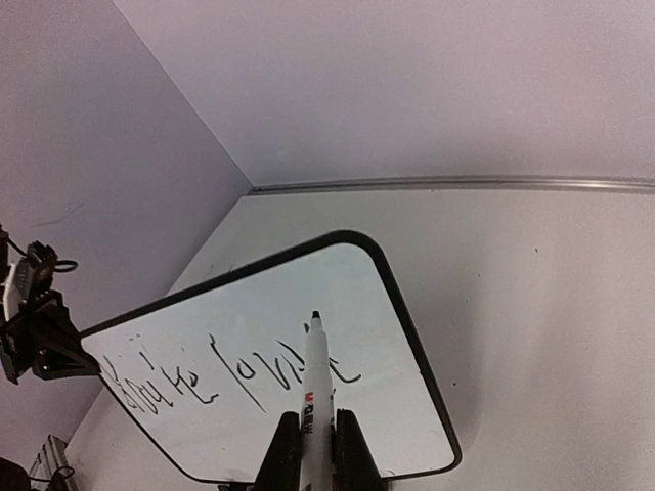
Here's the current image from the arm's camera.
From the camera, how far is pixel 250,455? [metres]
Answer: 0.271 metres
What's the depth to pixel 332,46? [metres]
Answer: 0.439 metres
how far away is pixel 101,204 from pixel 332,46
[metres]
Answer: 0.505 metres
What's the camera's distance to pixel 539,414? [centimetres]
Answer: 23.5 centimetres
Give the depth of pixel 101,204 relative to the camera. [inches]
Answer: 23.3 inches
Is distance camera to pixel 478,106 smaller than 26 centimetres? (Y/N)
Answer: N
